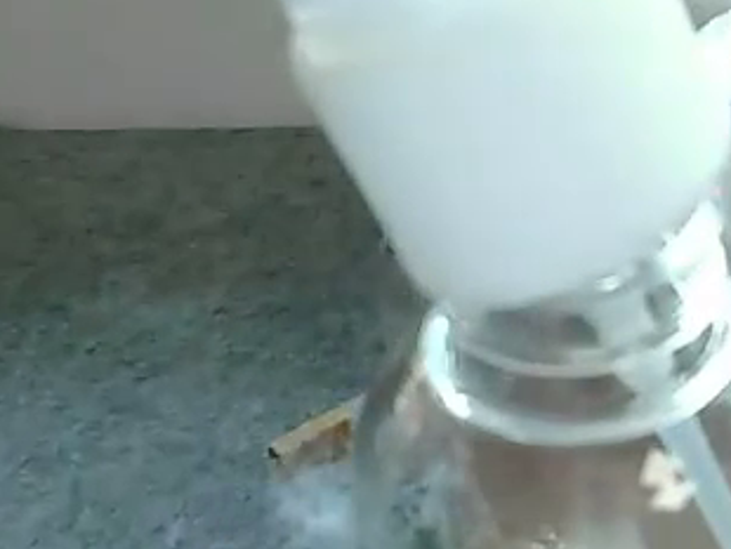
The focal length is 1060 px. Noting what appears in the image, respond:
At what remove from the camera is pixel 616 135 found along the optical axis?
67mm

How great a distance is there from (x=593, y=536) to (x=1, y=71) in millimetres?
479

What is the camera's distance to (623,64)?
0.217 feet

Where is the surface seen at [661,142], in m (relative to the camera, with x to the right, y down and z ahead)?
(0.019, -0.009, 0.069)

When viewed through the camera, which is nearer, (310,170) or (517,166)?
(517,166)

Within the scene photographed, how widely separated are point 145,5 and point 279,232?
0.12m

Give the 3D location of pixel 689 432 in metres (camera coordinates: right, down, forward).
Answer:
(0.026, 0.013, 0.084)

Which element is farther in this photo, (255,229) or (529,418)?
(255,229)

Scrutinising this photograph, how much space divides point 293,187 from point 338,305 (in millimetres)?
86

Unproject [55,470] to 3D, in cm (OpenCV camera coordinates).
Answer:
(-9.1, 5.8, 32.8)

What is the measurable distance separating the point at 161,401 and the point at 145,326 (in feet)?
0.14

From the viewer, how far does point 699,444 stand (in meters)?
0.08

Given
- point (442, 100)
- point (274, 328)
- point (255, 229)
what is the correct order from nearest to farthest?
point (442, 100) → point (274, 328) → point (255, 229)

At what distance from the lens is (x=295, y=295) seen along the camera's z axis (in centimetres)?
37.2

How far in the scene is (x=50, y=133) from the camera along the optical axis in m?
0.52

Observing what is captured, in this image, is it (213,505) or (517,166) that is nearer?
(517,166)

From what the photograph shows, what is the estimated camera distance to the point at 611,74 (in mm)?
66

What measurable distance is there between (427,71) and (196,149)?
422 millimetres

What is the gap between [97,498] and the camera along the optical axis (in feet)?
1.03

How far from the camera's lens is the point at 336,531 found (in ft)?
0.35

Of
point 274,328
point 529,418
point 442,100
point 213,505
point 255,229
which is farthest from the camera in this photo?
point 255,229

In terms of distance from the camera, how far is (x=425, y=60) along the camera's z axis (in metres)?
0.06
